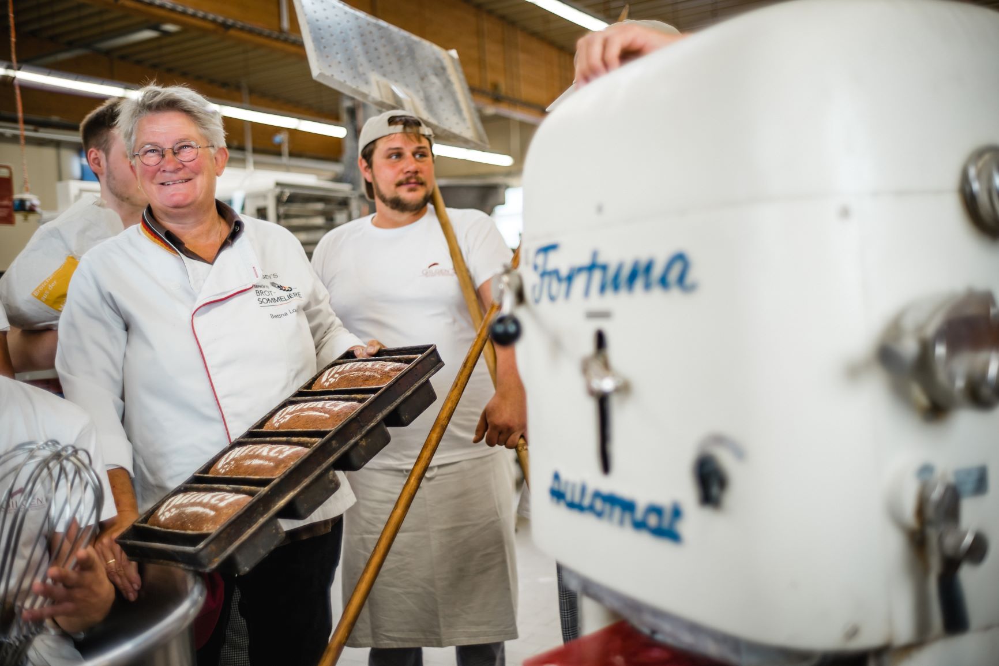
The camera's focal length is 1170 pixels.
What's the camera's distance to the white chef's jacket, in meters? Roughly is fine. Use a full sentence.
Measured from the camera, the white chef's jacket is 2.2 meters away.

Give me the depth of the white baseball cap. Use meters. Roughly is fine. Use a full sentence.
From the viewpoint of this photo, the white baseball cap is 3.0 meters away.

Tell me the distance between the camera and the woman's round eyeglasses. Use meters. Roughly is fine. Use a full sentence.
From the look of it, the woman's round eyeglasses is 2.2 meters from the camera.

